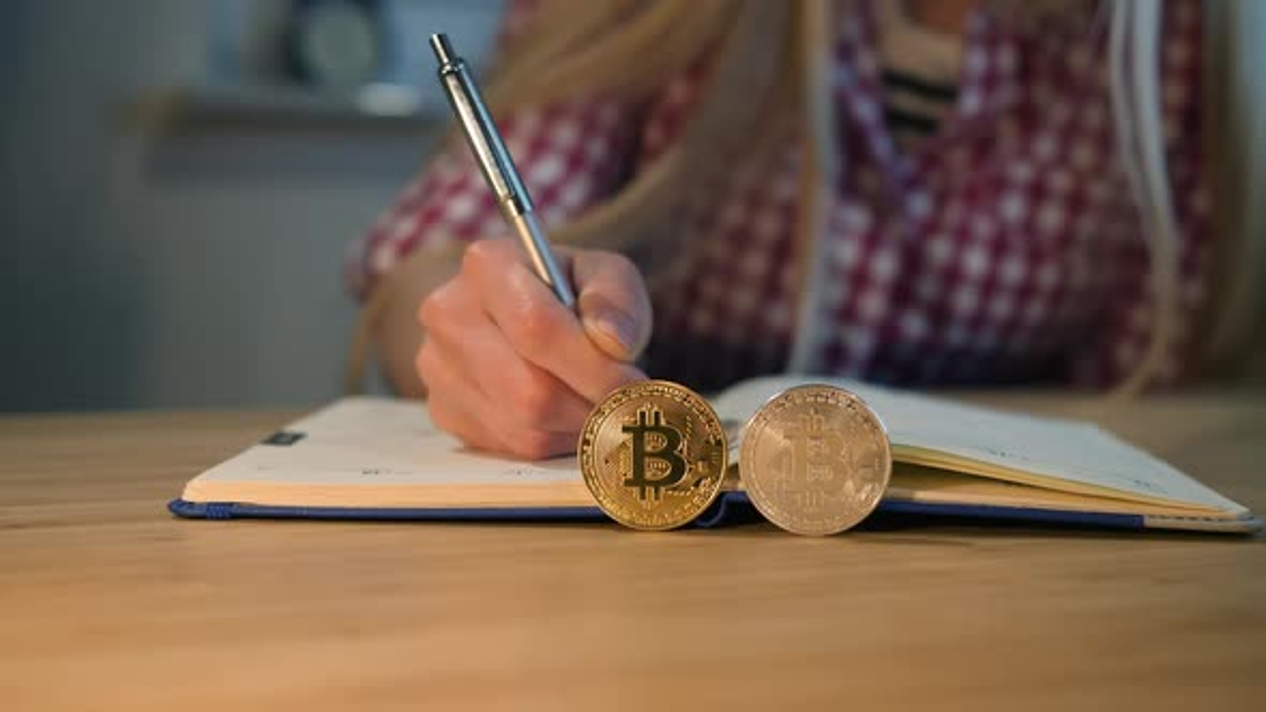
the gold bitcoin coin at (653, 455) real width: 4 cm.
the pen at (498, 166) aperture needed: 1 cm.
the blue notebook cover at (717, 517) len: 28 cm.
